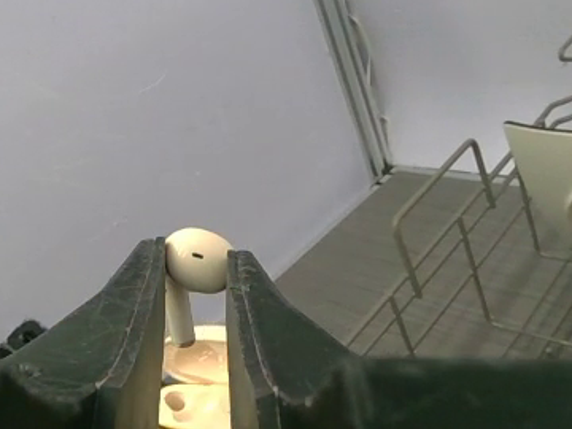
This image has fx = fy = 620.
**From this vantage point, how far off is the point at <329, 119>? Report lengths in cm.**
95.5 centimetres.

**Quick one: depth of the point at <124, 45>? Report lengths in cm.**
71.1 centimetres.

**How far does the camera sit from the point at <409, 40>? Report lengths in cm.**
87.9 centimetres.

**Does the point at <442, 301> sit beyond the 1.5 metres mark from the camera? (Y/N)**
N.

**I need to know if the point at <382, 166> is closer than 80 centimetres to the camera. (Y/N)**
N.

